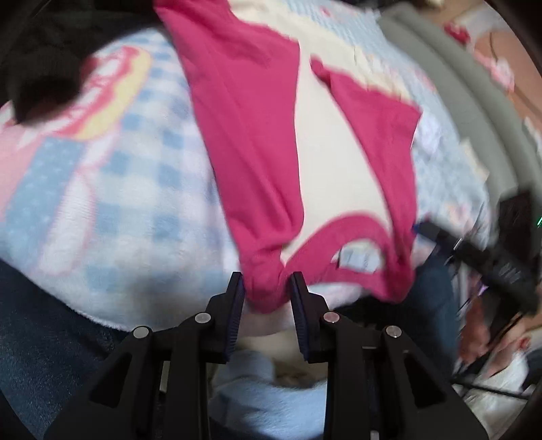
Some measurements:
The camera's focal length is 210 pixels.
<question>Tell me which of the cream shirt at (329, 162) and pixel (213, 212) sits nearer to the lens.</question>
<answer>pixel (213, 212)</answer>
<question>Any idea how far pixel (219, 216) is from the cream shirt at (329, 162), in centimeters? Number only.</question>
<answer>12</answer>
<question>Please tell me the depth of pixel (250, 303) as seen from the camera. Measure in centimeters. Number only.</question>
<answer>12</answer>
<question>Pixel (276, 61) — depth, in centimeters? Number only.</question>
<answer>18</answer>
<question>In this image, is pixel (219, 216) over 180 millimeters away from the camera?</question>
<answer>no</answer>
